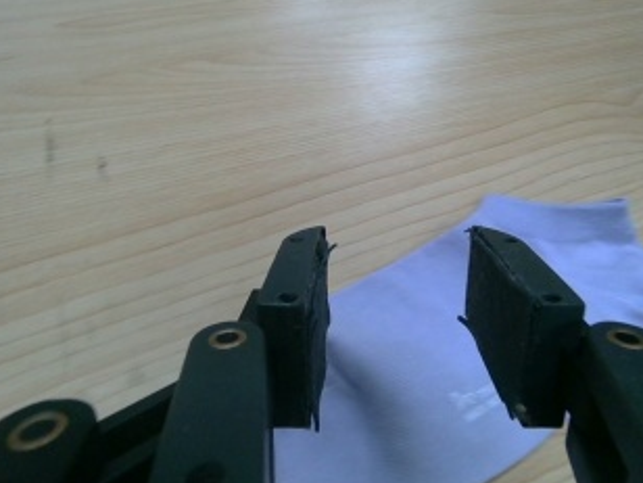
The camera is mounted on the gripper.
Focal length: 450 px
The straight-line distance between the surface at (245, 360) and the surface at (533, 450) is 12.7 centimetres.
The straight-line distance between the surface at (165, 178) and the surface at (387, 295) is 11.1 centimetres.
The straight-line distance between the surface at (264, 331) and the surface at (393, 95) is 20.3 centimetres.
Looking through the camera, the surface at (245, 360) is about 6.7 centimetres away.
Comparing how far the surface at (387, 295) and the surface at (165, 178) are from the camera, the farther is the surface at (165, 178).
